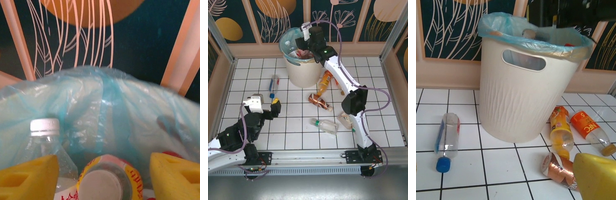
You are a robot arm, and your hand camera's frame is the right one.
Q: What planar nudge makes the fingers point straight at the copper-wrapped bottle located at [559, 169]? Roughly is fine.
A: 6 inches to the right / 9 inches down
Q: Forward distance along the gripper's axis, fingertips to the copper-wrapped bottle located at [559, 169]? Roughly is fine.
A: 8 inches
